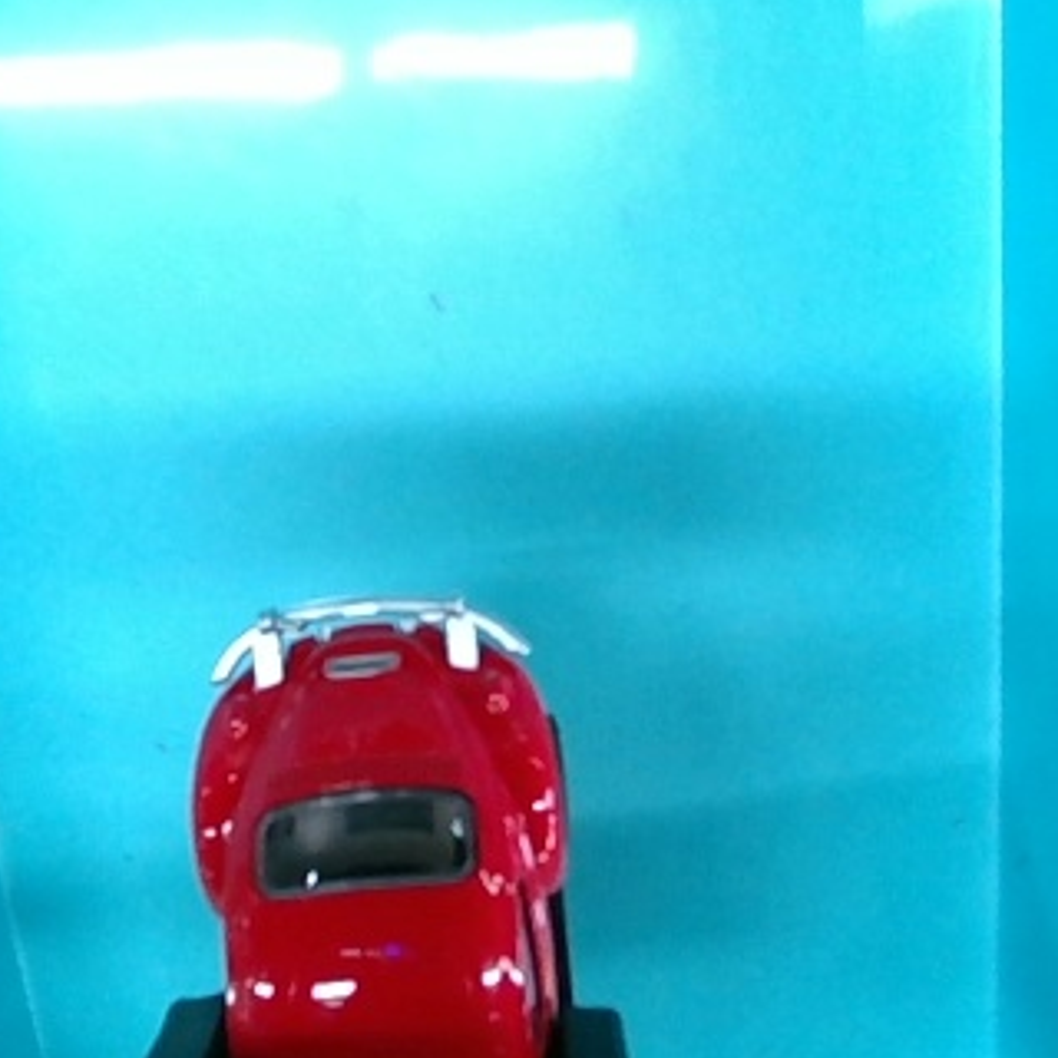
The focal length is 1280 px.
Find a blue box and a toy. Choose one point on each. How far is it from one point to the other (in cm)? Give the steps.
Blue box: at (834, 266), depth ≈ 24.6 cm
Toy: at (381, 818), depth ≈ 14.5 cm
Gap in the image plane ≈ 12.0 cm
Depth gap = 24.6 - 14.5 = 10.1 cm
Straight-line distance = sqrt(gap in the image plane^2 + depth gap^2) = sqrt(12.0^2 + 10.1^2) = 15.7 cm
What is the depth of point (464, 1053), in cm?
13.6
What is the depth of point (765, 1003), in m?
0.288
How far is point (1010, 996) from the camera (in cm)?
28.2
